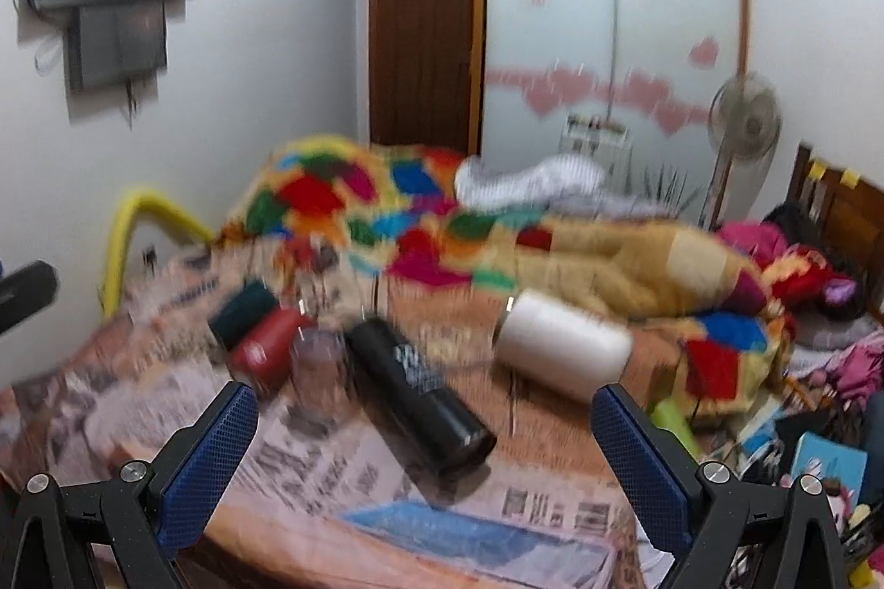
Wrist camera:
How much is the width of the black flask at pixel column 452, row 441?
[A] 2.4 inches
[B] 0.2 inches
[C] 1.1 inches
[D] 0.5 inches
[A]
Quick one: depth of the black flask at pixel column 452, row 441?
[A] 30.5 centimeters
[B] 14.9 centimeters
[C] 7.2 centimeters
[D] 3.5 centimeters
[A]
